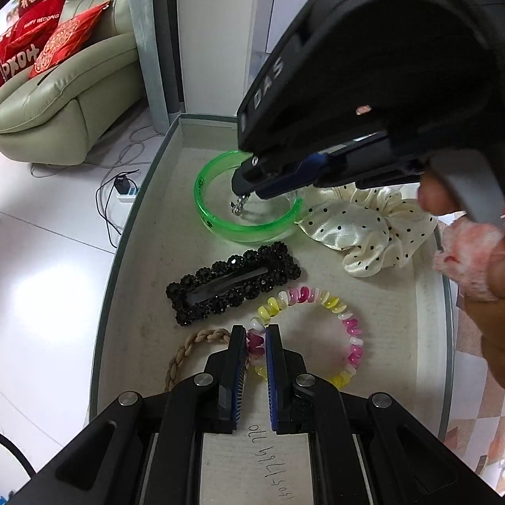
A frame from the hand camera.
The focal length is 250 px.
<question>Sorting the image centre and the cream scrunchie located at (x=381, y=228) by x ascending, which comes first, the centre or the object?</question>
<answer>The centre.</answer>
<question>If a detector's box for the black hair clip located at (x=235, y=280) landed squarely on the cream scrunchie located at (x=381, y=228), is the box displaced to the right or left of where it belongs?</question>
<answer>Right.</answer>
